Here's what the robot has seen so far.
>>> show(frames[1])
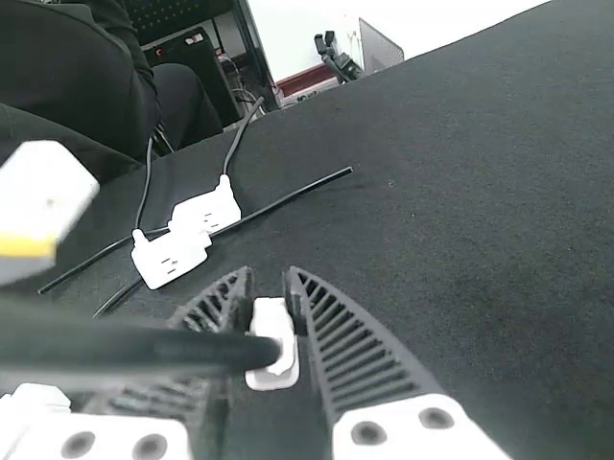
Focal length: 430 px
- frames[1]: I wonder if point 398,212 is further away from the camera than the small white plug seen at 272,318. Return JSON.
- {"answer": true}
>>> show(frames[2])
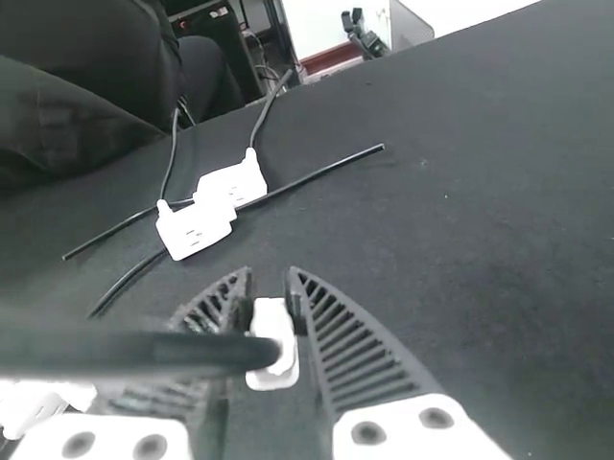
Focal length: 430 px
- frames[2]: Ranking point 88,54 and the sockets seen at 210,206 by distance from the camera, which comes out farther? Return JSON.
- {"answer": "point 88,54"}
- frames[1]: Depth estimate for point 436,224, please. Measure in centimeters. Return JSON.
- {"answer_cm": 29.4}
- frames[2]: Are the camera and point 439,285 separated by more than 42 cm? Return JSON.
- {"answer": false}
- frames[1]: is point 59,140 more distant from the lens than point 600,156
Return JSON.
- {"answer": true}
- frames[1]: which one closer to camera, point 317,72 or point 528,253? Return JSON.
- {"answer": "point 528,253"}
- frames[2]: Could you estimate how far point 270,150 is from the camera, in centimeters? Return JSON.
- {"answer_cm": 38.1}
